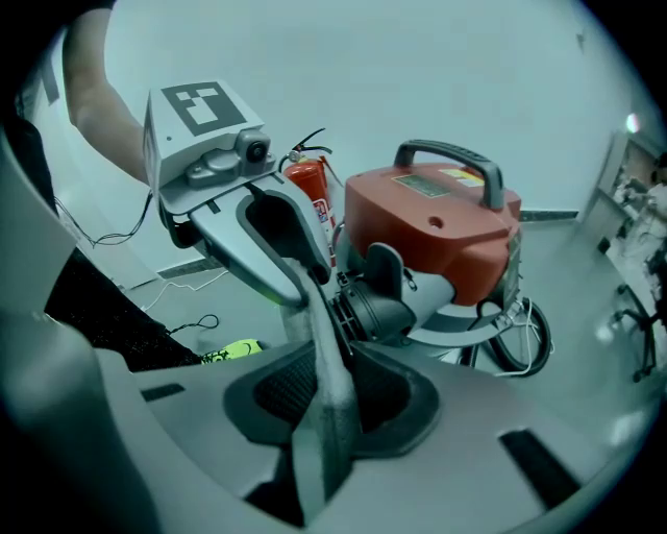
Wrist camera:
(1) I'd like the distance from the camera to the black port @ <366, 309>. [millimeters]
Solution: Maybe 115 mm.
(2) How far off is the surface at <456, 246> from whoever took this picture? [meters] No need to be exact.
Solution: Approximately 0.09 m.
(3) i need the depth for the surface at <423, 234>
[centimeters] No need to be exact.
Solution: Depth: 10 cm.
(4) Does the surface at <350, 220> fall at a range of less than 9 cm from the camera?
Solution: nope
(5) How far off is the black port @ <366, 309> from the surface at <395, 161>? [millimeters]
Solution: Looks like 204 mm.
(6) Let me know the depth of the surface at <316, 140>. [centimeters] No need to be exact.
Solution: Depth: 43 cm.
